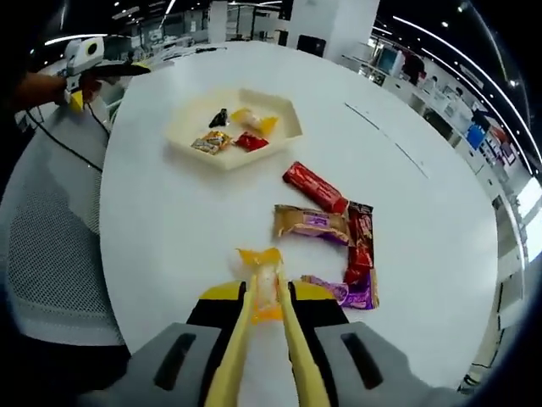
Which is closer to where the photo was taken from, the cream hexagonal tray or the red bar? Of the cream hexagonal tray and the red bar, nearest the camera position is the red bar.
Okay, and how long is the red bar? The object referred to as the red bar is roughly 0.083 metres long.
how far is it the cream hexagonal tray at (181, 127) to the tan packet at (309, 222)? The distance of the cream hexagonal tray from the tan packet is about 0.239 metres.
